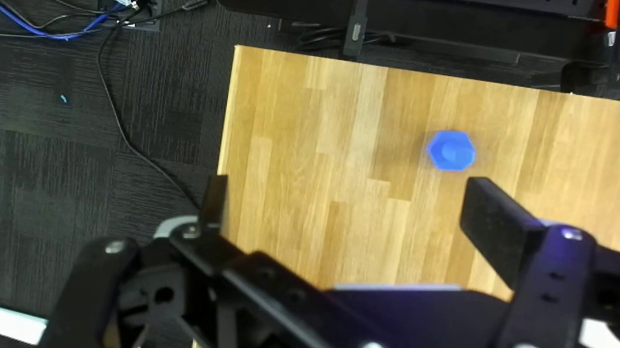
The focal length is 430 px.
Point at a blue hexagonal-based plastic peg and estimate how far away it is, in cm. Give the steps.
Location: (451, 150)
Edge pixels: (427, 150), (475, 150)
Size in pixels = 475 - 427 = 48 px
Actual size: about 5.2 cm
Distance = focal length * actual size / size in pixels = 430 * 5.2 / 48 = 46.6 cm
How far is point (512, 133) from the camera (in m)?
0.487
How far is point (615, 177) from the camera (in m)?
0.474
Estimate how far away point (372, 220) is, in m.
0.527
